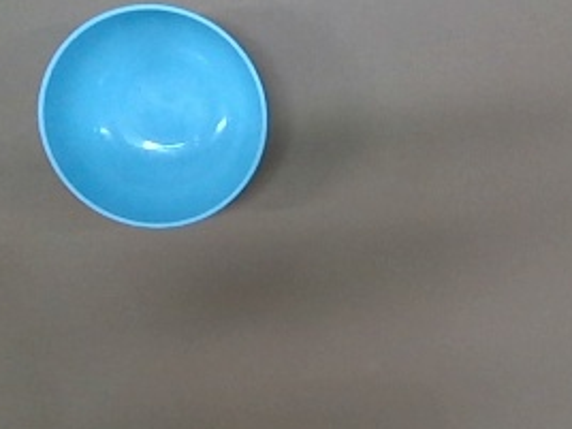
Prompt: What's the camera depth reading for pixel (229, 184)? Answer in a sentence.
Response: I'd say 20.1 in.

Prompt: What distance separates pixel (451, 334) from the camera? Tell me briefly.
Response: About 23.1 in from the camera.

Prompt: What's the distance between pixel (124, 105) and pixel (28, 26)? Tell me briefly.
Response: Roughly 3.2 in in a straight line.

